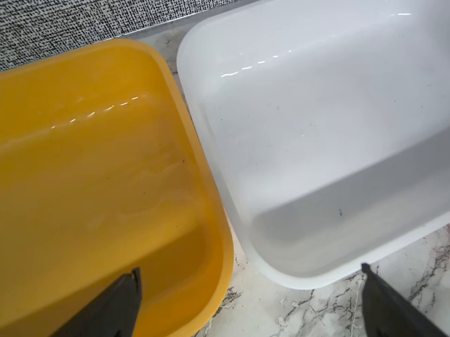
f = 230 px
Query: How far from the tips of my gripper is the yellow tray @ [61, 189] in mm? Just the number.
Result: 238
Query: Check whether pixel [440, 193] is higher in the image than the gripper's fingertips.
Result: yes
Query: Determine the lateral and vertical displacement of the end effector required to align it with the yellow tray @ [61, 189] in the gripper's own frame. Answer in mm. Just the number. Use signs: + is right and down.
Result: -189, 50
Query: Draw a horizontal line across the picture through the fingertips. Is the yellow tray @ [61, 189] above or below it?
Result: above
